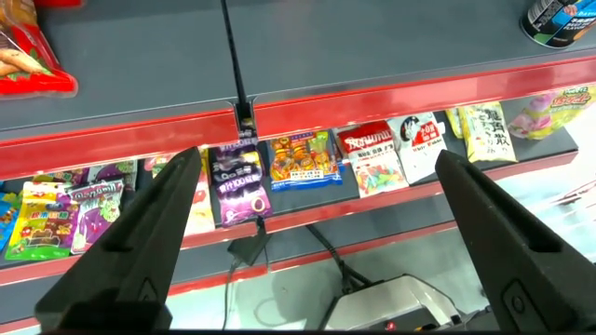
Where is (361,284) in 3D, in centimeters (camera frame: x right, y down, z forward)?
(22.3, 37.5, 106.3)

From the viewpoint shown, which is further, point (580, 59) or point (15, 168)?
point (580, 59)

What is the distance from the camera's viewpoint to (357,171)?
697mm

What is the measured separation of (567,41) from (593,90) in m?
0.480

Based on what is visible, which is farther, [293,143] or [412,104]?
[293,143]

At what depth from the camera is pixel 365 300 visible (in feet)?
3.187

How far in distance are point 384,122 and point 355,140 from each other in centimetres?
8.5

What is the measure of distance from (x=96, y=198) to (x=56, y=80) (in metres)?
0.422

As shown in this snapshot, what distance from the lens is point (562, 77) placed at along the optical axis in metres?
0.361

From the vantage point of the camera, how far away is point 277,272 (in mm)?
1044

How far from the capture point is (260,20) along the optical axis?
13.46 inches

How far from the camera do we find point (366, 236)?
3.491 feet

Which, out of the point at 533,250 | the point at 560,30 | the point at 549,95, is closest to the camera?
the point at 533,250

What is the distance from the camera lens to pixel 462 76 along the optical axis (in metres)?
0.330

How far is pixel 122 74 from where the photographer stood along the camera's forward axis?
0.974 feet

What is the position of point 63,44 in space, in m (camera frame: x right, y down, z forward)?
(-0.242, -0.138, 0.309)

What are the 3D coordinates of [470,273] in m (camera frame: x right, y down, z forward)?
(0.659, 0.365, 1.154)

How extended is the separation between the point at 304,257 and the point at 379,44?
2.654 ft

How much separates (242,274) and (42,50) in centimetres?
81.7

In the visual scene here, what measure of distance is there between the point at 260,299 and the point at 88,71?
0.884m

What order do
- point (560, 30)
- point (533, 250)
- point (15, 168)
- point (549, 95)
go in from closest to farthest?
point (533, 250), point (15, 168), point (560, 30), point (549, 95)

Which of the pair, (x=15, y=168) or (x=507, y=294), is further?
(x=15, y=168)

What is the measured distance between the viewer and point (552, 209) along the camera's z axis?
126.2 centimetres
